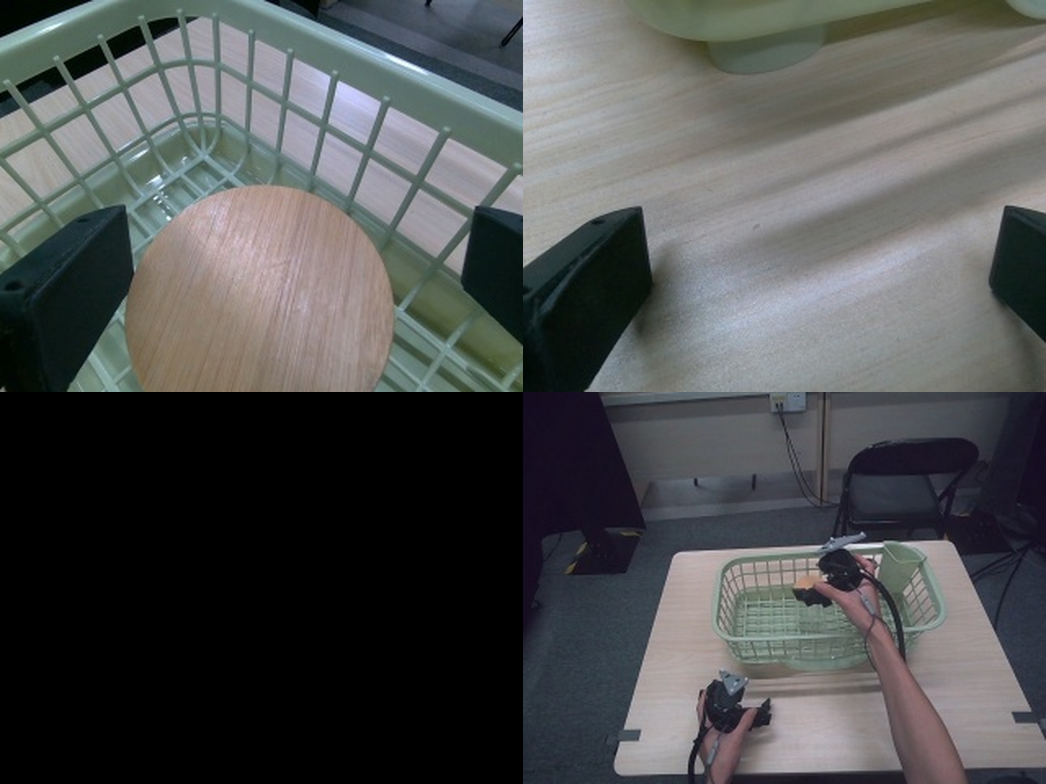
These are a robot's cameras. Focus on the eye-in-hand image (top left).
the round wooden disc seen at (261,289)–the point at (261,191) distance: 3.1cm
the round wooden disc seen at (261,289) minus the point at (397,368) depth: -10.3cm
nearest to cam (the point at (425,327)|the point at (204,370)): the point at (204,370)
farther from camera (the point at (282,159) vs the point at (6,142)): the point at (6,142)
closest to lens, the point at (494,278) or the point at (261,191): the point at (494,278)
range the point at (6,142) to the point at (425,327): 40.8cm
